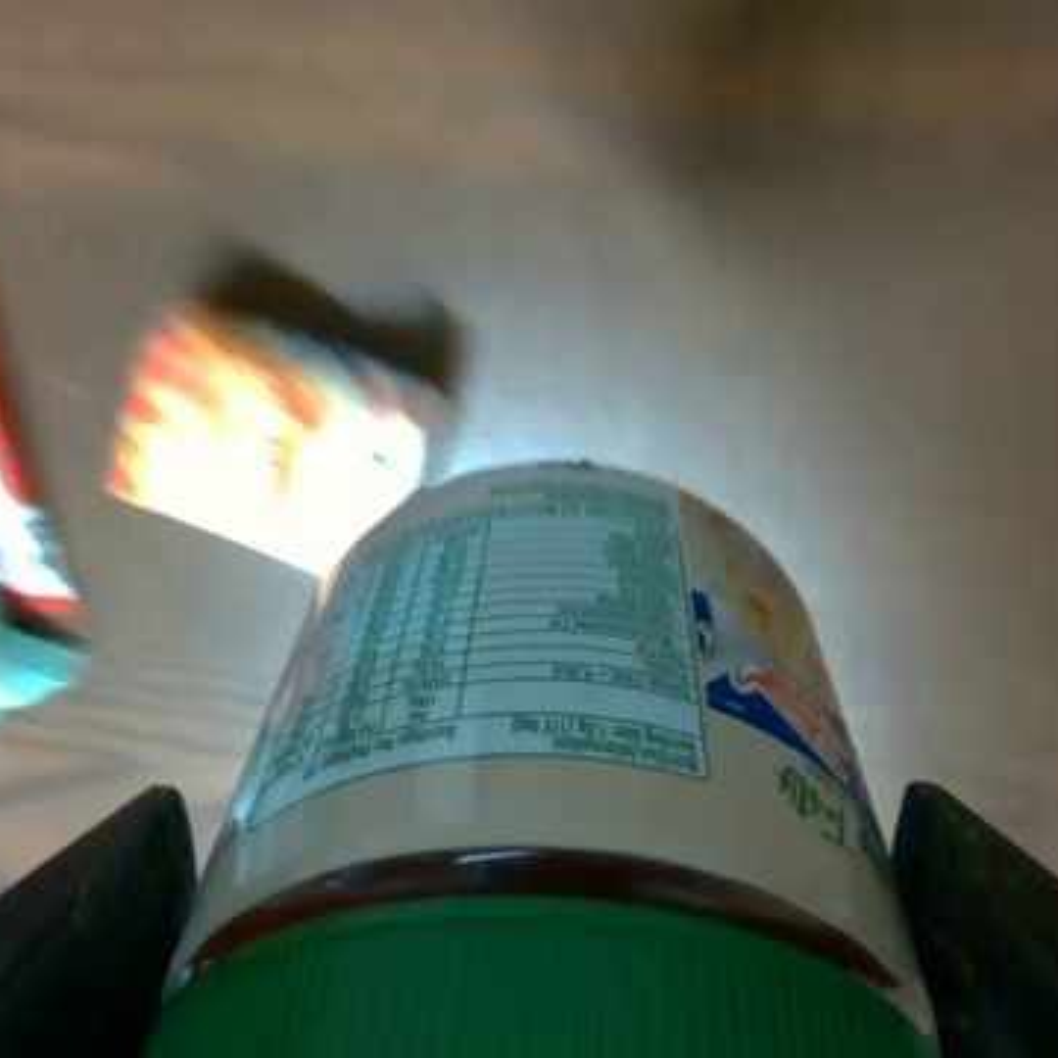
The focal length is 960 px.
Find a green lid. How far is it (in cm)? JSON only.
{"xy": [468, 974], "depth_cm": 5.9}
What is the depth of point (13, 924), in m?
0.065
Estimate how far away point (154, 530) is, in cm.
28.3
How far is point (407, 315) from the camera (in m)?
0.247
